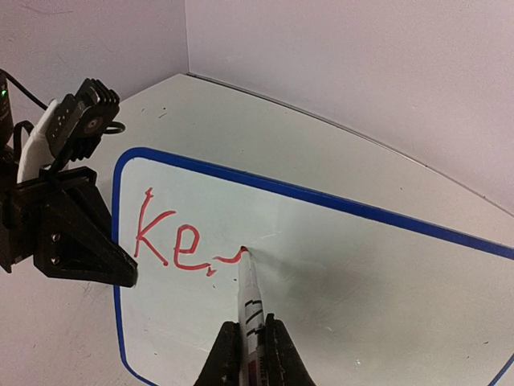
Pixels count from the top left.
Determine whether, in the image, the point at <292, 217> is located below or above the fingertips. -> The point at <292, 217> appears above the fingertips in the image.
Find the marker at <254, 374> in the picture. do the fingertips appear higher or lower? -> In the picture, the fingertips appear higher than the marker at <254, 374>.
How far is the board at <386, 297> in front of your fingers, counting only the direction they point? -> Close to 3.0cm.
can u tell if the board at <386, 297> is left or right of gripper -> Should be right.
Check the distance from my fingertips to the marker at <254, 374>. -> 2.5cm in a straight line.
